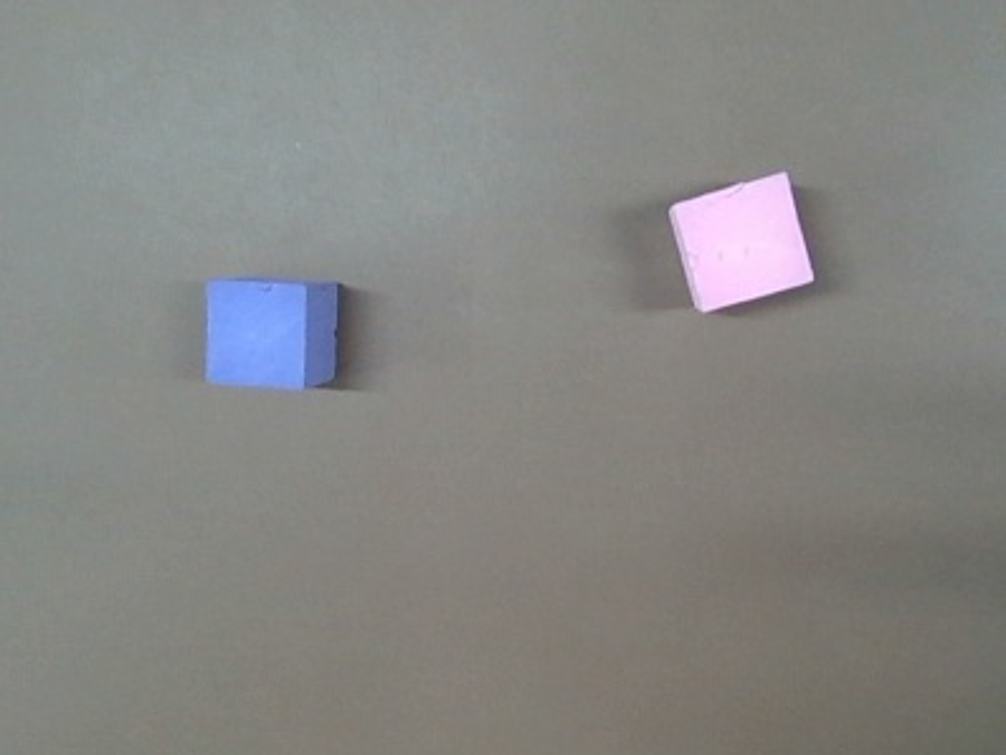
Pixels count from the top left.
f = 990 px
Width of the loose pink block near x=743, y=241 please. I need it in centimeters.
6.5 cm

What's the actual width across the loose purple block near x=269, y=330 (centimeters)?
7.5 cm

Next, the distance between the loose purple block near x=269, y=330 and the loose pink block near x=743, y=241. I need it in centimeters.
26.8 cm

